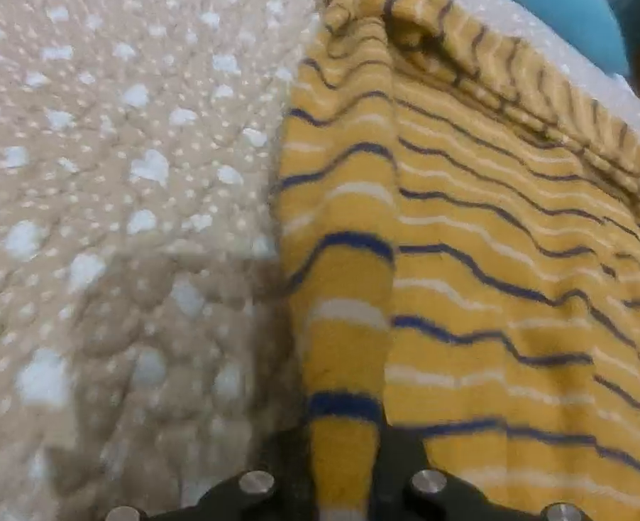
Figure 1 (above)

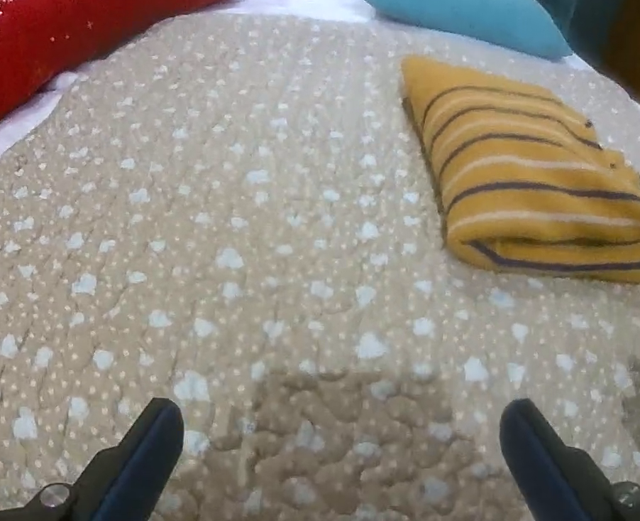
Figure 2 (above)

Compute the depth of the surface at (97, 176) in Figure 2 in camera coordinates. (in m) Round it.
Around 0.32 meters.
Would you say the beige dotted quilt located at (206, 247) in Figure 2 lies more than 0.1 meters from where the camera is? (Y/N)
Y
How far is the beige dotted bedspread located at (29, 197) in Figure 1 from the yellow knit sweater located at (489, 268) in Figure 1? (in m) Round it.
About 0.19 meters apart.
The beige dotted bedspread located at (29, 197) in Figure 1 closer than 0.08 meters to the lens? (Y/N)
N
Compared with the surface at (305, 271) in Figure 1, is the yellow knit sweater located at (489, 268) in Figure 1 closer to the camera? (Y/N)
N
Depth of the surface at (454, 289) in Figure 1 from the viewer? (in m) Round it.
About 0.17 meters.
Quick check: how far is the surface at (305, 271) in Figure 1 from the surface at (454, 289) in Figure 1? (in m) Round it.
They're about 0.07 meters apart.
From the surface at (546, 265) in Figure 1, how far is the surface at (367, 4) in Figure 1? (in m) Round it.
I'd say 0.21 meters.
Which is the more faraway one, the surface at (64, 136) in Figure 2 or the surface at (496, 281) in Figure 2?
I think the surface at (64, 136) in Figure 2.
